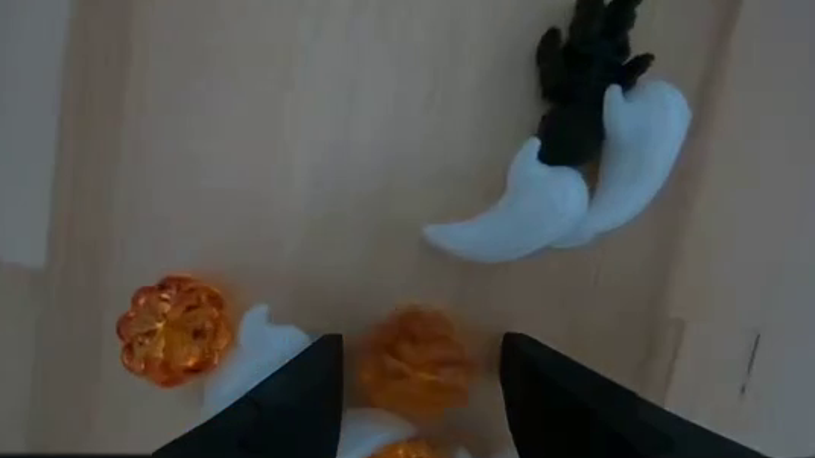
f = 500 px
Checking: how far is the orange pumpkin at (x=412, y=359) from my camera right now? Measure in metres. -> 0.105 metres.
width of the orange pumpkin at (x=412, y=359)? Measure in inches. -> 1.0 inches.
